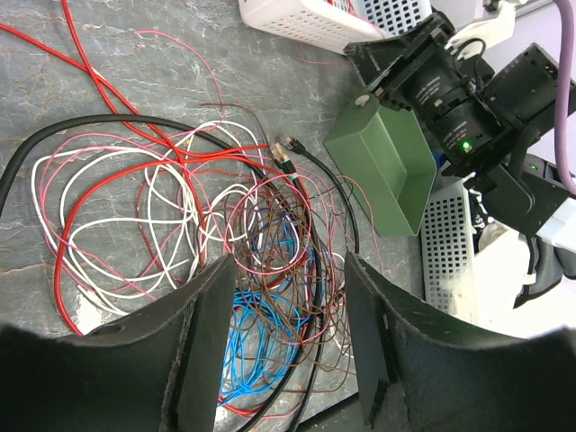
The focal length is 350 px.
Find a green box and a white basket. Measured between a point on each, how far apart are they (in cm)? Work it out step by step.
Green box: pixel (376, 144), depth ≈ 59.7 cm
White basket: pixel (291, 24), depth ≈ 37.2 cm
Difference across the image ≈ 16.5 cm
Depth difference = 59.7 - 37.2 = 22.5 cm
Straight-line distance = √(difference across the image² + depth difference²) = √(16.5² + 22.5²) = 27.9 cm
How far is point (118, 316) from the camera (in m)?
0.26
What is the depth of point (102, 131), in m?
0.27
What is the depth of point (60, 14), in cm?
25.7
